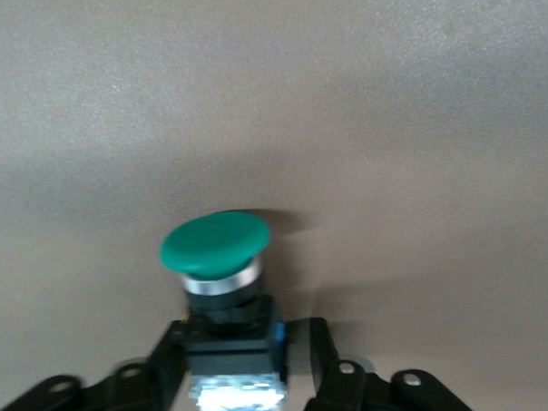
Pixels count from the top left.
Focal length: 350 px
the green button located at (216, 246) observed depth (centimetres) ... 11.1
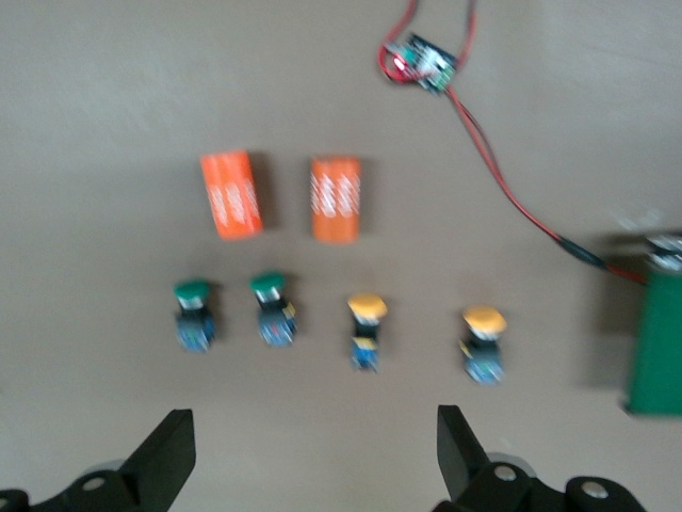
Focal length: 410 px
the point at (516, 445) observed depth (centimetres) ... 51.4
